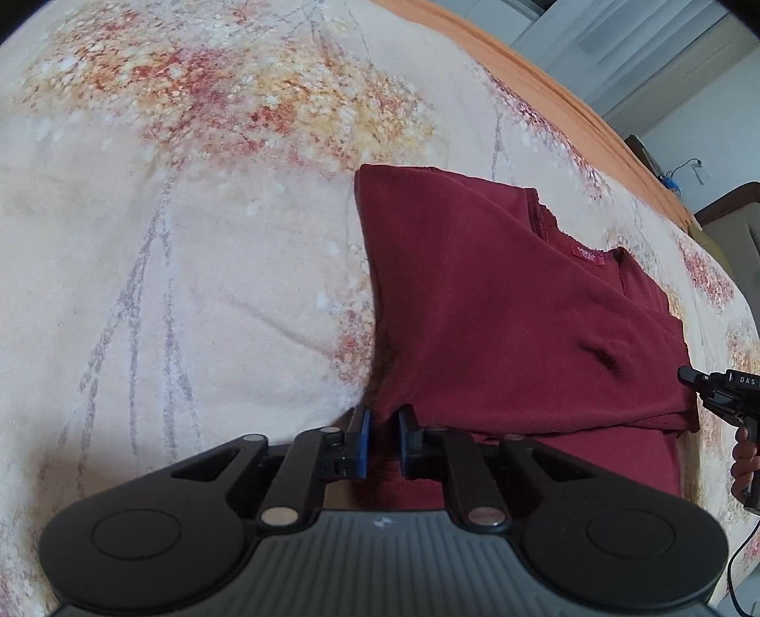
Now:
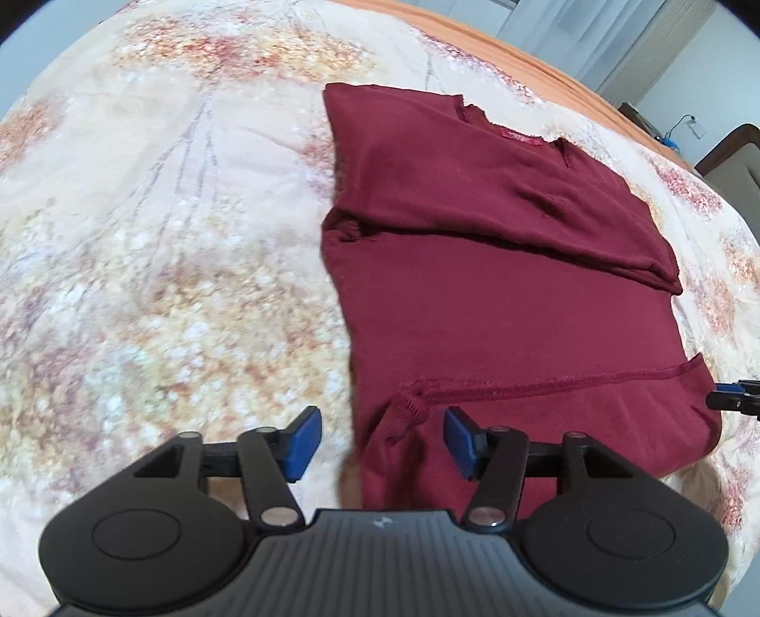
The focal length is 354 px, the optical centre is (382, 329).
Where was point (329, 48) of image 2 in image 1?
[373, 93]
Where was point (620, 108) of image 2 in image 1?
[628, 142]
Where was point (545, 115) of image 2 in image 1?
[609, 214]
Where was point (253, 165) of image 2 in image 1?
[255, 392]
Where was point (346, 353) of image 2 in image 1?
out of view
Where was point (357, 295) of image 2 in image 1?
hidden
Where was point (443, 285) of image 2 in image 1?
hidden
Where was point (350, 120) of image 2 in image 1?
[413, 287]
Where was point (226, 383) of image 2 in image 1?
out of view
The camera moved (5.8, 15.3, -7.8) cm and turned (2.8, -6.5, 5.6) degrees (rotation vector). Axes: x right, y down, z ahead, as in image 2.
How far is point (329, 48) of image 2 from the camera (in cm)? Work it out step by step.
Same point in image 1: (373, 93)
Lens distortion: too large to triangulate
Estimated depth ≈ 28.8 cm
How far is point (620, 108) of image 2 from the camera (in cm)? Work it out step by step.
Same point in image 1: (628, 142)
Lens distortion: too large to triangulate
Estimated depth ≈ 154.4 cm
